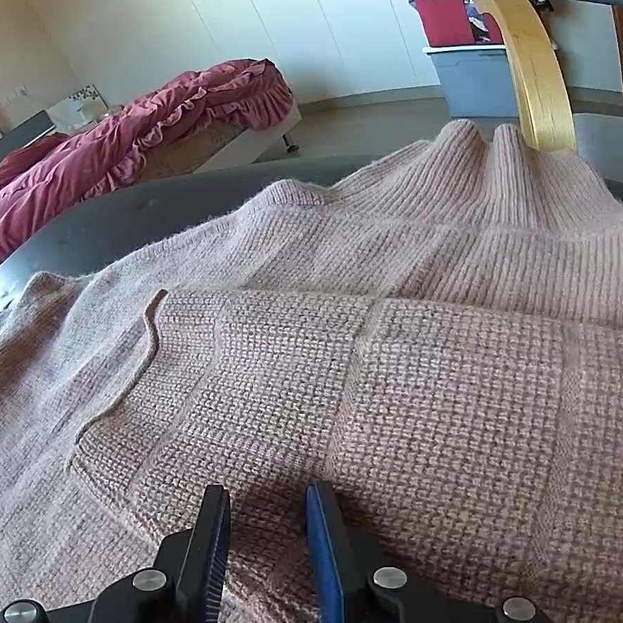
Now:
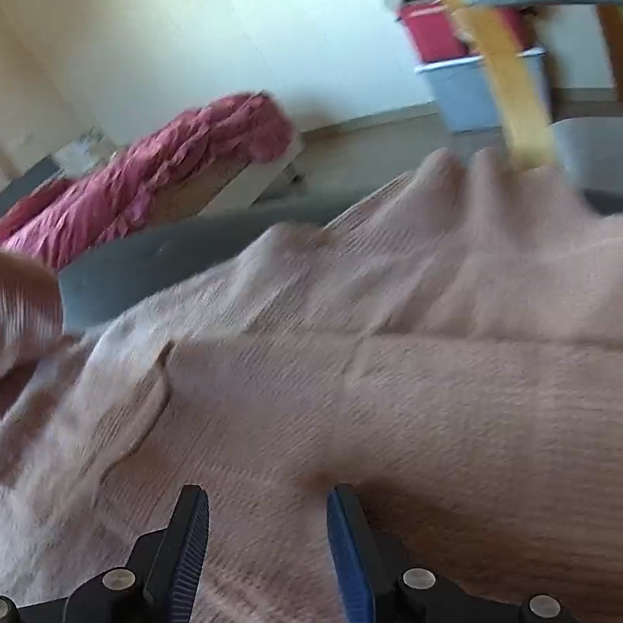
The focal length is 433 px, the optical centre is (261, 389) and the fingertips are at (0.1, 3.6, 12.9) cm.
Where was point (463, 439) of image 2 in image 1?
[490, 416]
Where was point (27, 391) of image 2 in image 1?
[2, 339]
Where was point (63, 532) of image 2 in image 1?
[33, 494]
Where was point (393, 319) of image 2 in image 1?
[408, 284]
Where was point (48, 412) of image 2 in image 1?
[23, 363]
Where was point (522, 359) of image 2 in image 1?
[552, 336]
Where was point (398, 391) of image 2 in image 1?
[416, 360]
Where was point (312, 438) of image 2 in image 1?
[319, 406]
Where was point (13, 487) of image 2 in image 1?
out of view
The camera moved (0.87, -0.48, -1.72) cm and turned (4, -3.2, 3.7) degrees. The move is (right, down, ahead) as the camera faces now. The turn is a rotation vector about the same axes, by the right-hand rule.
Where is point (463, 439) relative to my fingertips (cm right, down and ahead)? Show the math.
Same point in image 1: (490, 416)
Lens distortion: too large to triangulate
Estimated depth ≈ 12.2 cm
Right of the camera ≈ 6.2 cm
Down from the camera ≈ 1.5 cm
From the fingertips = (right, down, depth) - fingertips = (6.2, 1.5, 12.2) - (0.1, 3.6, 12.9) = (6.1, -2.1, -0.7) cm
Would the fingertips close on that exact spot? no
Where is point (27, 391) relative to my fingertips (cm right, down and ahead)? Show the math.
Same point in image 1: (2, 339)
Lens distortion: too large to triangulate
Estimated depth ≈ 31.3 cm
Right of the camera ≈ -18.8 cm
Down from the camera ≈ 0.2 cm
From the fingertips = (right, down, depth) - fingertips = (-18.8, 0.2, 31.3) - (0.1, 3.6, 12.9) = (-18.9, -3.4, 18.4) cm
Would the fingertips close on that exact spot? no
